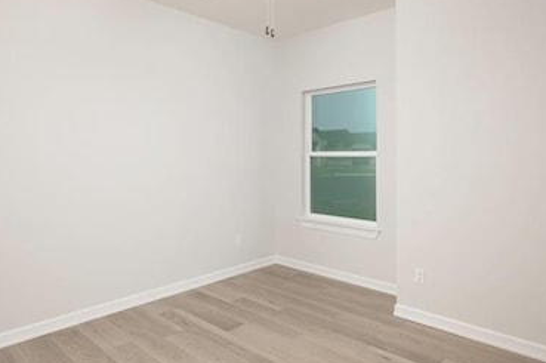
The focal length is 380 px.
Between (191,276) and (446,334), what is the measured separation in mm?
2182

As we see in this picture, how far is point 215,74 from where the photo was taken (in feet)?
13.0

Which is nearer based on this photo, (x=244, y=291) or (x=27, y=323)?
(x=27, y=323)

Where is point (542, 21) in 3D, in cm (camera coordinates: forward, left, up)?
(277, -173, 107)

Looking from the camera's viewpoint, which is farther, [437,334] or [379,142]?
[379,142]

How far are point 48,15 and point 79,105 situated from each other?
701mm

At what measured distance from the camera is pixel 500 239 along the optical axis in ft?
9.95

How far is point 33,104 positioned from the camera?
8.18 feet

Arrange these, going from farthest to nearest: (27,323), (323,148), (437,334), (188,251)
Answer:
(323,148) > (188,251) > (437,334) > (27,323)

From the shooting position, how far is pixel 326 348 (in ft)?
9.26

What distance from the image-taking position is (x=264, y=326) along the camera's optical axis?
10.1 feet

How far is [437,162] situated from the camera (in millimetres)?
3251

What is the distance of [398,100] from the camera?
3370 mm

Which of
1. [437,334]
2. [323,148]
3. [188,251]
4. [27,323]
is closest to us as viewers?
[27,323]

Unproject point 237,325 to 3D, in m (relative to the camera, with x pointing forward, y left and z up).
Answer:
(3.08, 0.31, -1.11)

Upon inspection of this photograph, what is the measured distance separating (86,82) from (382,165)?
286cm

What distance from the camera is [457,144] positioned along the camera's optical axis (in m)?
3.15

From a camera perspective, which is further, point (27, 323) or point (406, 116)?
point (406, 116)

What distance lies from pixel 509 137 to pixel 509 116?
0.47 feet

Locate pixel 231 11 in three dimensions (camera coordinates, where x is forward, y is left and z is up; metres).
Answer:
(3.62, 0.42, 1.68)

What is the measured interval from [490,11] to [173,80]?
256cm

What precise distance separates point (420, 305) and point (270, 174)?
84.1 inches

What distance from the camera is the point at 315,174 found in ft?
15.3
